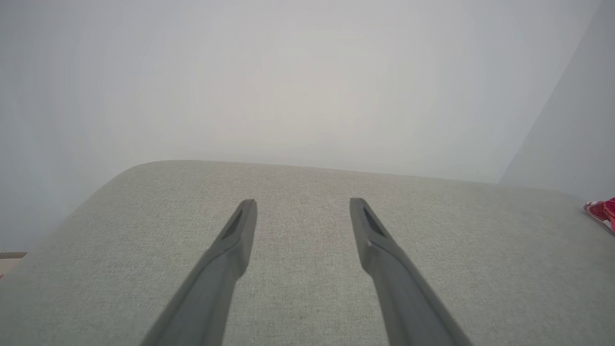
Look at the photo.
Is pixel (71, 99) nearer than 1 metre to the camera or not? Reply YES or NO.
YES
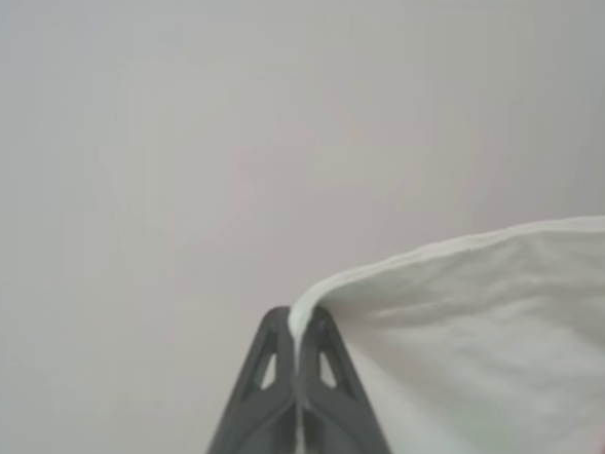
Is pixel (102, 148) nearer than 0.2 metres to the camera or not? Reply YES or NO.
NO
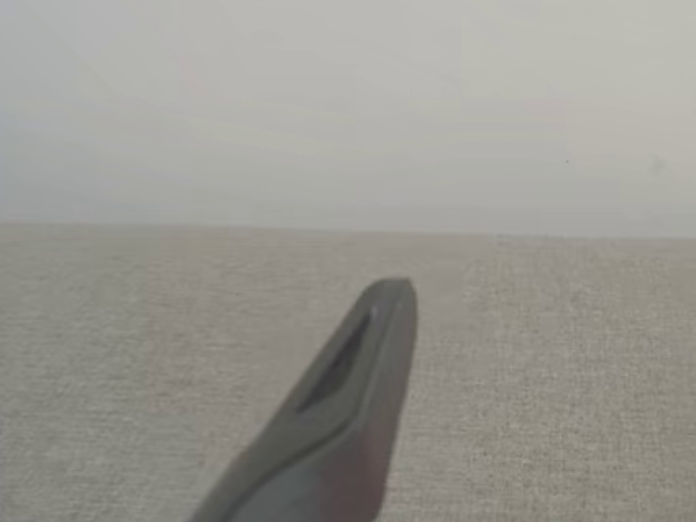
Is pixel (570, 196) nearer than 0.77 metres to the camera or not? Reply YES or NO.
YES
